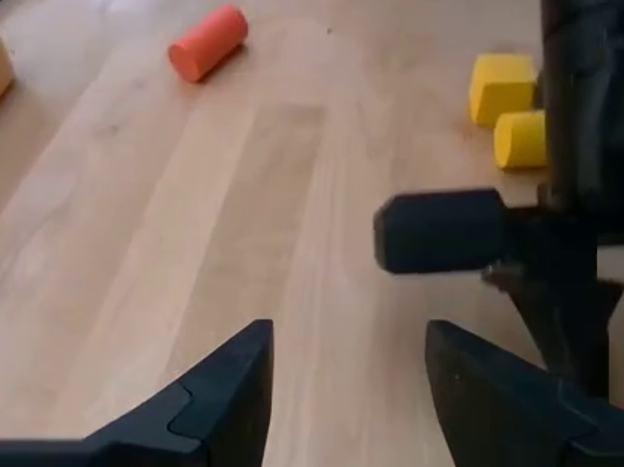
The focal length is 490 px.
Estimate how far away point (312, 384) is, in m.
0.216
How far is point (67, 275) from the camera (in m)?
0.263
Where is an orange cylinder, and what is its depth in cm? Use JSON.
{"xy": [206, 44], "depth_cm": 34.4}
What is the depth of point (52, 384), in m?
0.226
